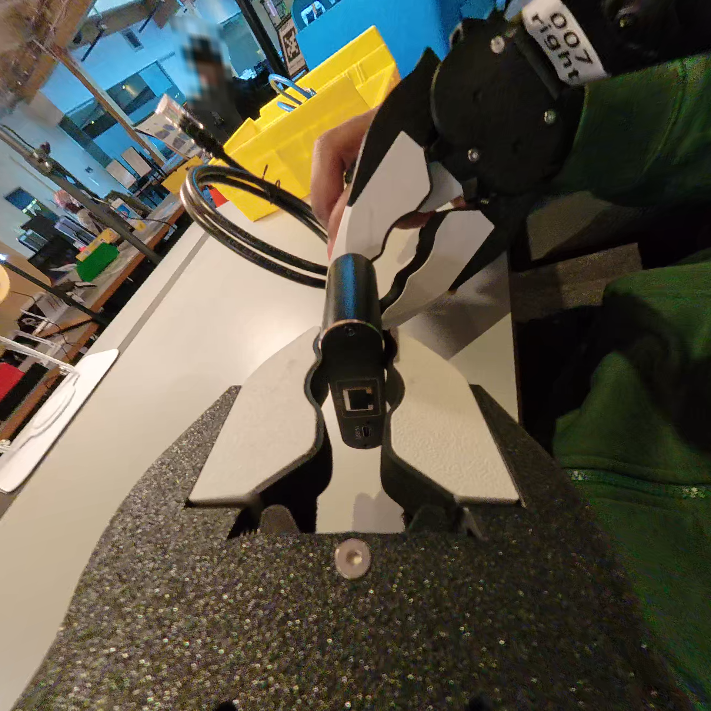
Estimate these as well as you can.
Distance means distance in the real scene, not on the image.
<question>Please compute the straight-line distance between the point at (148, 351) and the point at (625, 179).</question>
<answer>Measured point to point, the point at (148, 351) and the point at (625, 179) are 56.3 centimeters apart.</answer>
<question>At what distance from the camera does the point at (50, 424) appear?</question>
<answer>Along the camera's viewing axis, the point at (50, 424) is 45.1 centimeters out.</answer>
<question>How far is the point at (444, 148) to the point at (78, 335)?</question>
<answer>The vector from the point at (444, 148) to the point at (78, 335) has a length of 190.2 centimeters.</answer>
